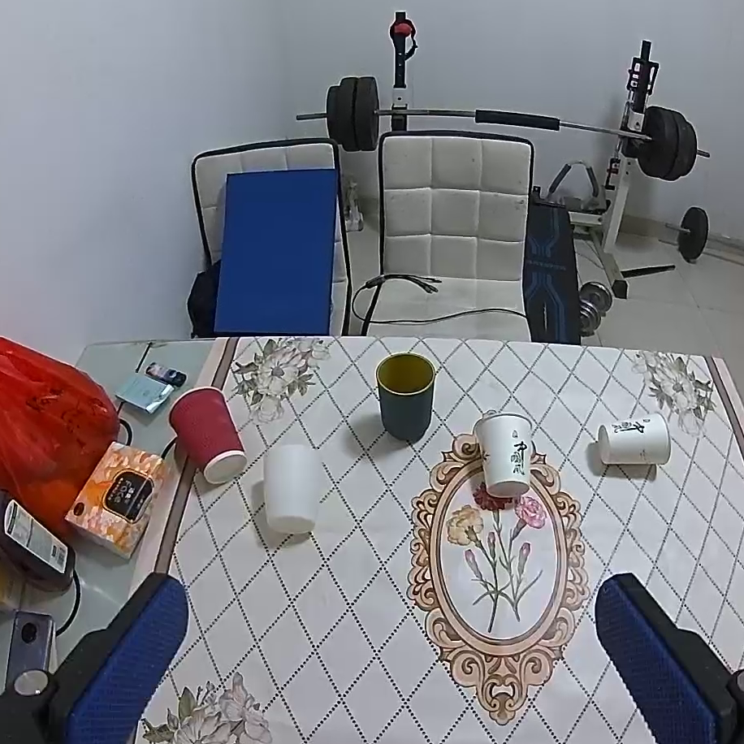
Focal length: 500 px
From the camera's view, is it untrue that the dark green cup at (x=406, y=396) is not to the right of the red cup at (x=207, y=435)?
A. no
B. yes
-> B
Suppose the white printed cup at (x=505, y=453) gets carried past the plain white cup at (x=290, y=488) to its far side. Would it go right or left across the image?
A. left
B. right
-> A
